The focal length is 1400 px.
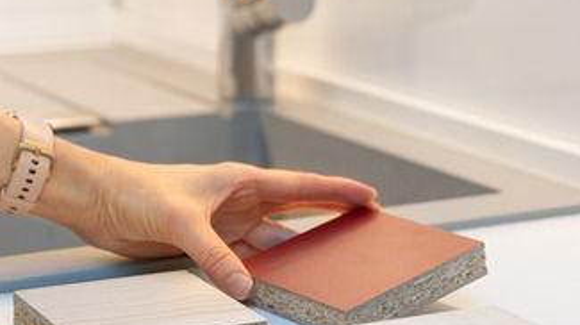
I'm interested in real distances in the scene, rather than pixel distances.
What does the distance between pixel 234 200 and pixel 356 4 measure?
62 cm

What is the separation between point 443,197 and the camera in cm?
135

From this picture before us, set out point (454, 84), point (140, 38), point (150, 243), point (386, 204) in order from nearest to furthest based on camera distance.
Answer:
point (150, 243) < point (386, 204) < point (454, 84) < point (140, 38)

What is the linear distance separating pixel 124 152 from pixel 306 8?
26 cm

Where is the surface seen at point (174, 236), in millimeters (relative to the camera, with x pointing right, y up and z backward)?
(-86, -55, -1032)

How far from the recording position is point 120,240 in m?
1.08

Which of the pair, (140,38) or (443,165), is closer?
(443,165)

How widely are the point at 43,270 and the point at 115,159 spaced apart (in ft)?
0.36

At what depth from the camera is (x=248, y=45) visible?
1.70 meters

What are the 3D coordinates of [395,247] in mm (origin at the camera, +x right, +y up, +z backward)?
(75, -61, -1008)

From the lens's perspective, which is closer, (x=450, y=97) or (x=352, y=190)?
(x=352, y=190)

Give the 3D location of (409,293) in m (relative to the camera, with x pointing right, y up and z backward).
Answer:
(0.08, -0.09, -0.95)

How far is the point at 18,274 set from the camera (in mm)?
1023

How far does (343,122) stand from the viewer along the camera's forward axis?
1.62 meters

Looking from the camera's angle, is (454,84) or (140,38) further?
(140,38)

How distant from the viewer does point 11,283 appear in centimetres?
101

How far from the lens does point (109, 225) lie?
107 cm

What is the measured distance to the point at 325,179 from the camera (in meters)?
1.09

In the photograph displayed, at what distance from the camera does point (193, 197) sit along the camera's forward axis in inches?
41.9

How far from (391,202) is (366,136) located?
0.23 m

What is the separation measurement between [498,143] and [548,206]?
21cm

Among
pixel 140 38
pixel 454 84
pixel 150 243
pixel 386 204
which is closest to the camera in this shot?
pixel 150 243

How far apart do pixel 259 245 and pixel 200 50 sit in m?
0.85
